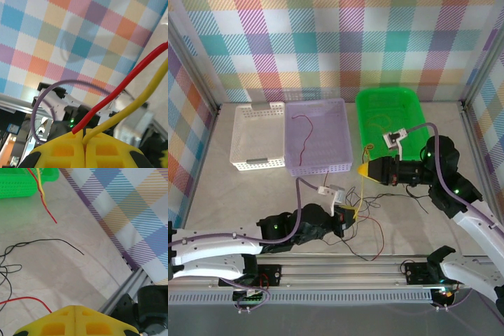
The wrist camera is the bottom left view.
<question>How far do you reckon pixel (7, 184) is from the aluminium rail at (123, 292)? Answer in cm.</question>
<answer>42.3 centimeters</answer>
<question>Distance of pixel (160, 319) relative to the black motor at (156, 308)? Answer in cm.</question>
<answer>2.0 centimeters</answer>
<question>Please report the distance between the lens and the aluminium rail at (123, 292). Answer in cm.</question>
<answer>48.2 centimeters</answer>
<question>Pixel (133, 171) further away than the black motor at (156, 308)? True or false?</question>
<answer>true</answer>
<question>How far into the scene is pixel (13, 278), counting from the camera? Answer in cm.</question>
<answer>28.4 centimeters</answer>
